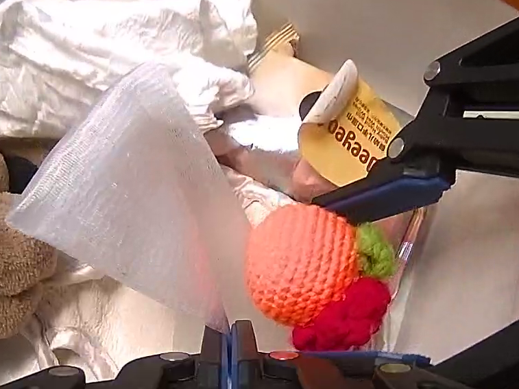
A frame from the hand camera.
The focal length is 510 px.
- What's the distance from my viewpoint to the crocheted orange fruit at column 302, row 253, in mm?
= 162
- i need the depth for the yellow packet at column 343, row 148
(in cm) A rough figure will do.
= 21
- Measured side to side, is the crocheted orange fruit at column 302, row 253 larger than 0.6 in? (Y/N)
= Y
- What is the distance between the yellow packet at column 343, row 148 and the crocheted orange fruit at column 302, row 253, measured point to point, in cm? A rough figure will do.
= 6
